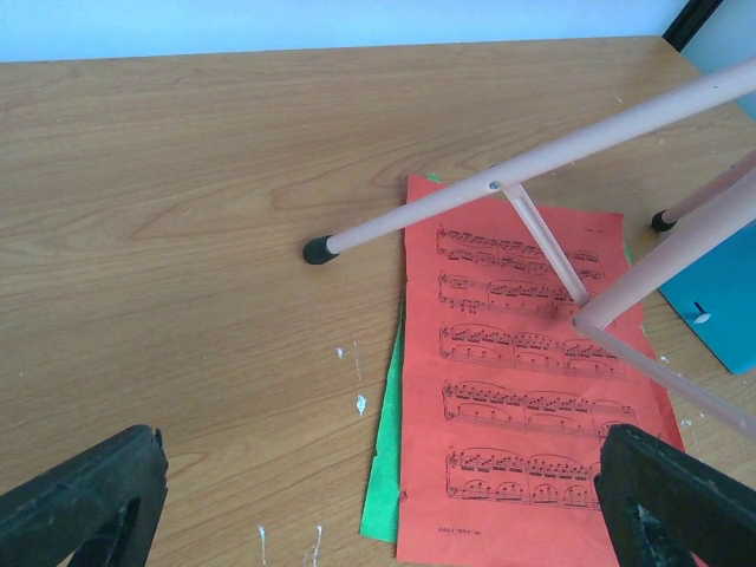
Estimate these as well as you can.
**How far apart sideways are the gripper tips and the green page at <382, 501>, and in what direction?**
0.2cm right.

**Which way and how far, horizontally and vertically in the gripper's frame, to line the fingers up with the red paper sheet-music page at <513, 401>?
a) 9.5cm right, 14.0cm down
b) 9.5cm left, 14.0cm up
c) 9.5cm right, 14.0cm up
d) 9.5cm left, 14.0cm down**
a)

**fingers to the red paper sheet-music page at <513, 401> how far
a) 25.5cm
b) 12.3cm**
a)

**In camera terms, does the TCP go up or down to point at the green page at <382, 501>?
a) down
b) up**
a)

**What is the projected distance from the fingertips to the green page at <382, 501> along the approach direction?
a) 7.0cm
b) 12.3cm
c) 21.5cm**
b)

